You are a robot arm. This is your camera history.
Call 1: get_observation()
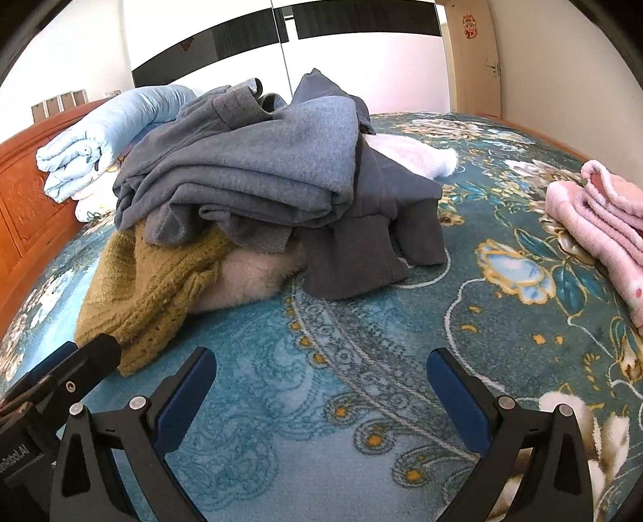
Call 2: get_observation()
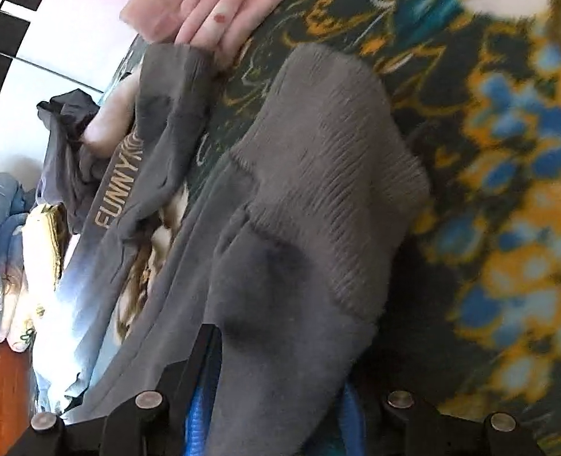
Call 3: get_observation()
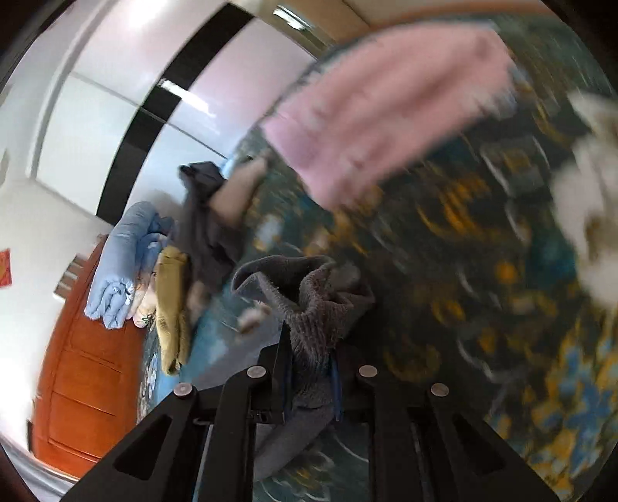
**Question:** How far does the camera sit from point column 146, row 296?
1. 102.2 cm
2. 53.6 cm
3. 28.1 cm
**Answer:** 1. 102.2 cm

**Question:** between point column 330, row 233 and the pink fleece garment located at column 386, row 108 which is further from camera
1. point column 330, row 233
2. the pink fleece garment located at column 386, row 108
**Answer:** 1. point column 330, row 233

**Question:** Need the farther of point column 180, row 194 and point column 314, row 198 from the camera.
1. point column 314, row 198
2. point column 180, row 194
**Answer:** 2. point column 180, row 194

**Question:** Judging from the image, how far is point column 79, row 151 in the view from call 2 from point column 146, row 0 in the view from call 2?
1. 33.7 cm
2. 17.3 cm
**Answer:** 1. 33.7 cm

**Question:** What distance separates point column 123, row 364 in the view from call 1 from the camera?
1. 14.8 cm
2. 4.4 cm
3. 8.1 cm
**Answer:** 1. 14.8 cm

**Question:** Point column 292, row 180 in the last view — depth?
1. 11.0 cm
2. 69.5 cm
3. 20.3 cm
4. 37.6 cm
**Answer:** 4. 37.6 cm

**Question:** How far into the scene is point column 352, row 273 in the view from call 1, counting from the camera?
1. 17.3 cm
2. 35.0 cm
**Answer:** 1. 17.3 cm

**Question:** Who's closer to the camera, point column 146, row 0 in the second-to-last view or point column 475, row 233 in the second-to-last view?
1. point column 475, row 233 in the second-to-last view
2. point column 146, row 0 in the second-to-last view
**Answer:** 1. point column 475, row 233 in the second-to-last view

